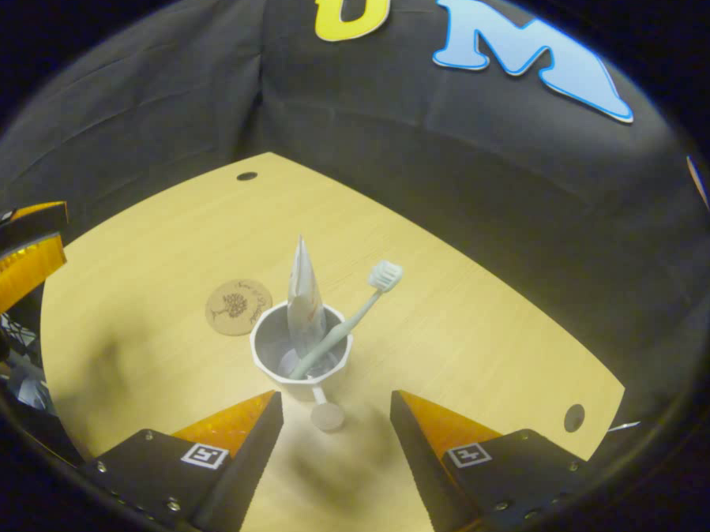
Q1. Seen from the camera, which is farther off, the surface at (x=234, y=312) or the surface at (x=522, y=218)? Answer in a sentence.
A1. For the surface at (x=234, y=312) versus the surface at (x=522, y=218), the deeper object is the surface at (x=522, y=218).

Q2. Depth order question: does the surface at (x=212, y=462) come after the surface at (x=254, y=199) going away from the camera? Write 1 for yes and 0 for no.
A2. 0

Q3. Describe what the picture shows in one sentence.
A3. A gripper's two jaws reach towards a cup holding a toothbrush and a tube on a light wooden table, with a coaster beside it and dark fabric hung behind.

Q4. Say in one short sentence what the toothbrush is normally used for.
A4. It is used for cleaning teeth.

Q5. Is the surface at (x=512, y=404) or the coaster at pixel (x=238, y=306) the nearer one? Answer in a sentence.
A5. The nearer to the camera, of the surface at (x=512, y=404) and the coaster at pixel (x=238, y=306), is the surface at (x=512, y=404).

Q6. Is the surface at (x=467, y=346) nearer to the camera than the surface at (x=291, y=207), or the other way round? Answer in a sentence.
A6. Of the two, the surface at (x=291, y=207) and the surface at (x=467, y=346), the one nearest the camera is the surface at (x=467, y=346).

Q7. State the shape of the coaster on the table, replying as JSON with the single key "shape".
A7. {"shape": "round"}

